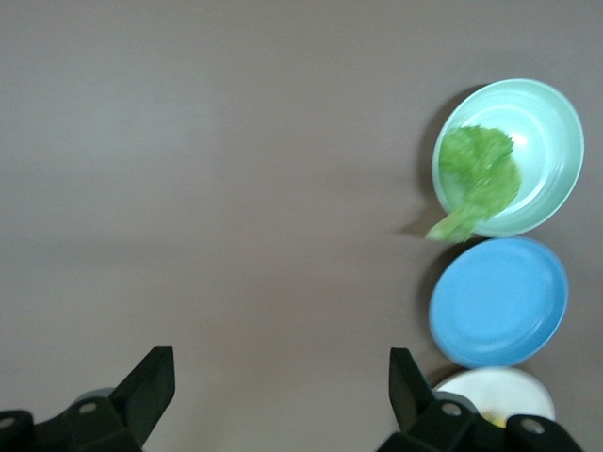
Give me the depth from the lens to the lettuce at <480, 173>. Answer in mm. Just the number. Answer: 476
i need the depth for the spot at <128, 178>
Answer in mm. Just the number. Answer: 466
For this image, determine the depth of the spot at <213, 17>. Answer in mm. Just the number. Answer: 429
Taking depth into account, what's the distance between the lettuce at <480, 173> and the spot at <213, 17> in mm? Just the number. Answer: 386
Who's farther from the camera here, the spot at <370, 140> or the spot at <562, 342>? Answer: spot at <562, 342>
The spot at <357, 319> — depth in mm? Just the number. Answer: 531
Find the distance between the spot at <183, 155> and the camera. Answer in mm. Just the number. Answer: 464
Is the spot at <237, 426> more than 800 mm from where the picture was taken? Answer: no
